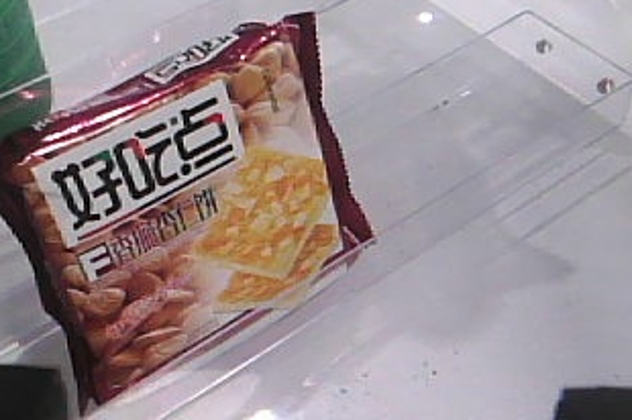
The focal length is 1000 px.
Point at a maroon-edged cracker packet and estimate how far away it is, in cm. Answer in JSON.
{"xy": [180, 206], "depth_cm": 38.3}
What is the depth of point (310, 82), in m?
0.410
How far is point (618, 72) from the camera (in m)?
0.560
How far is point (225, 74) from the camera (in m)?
0.377
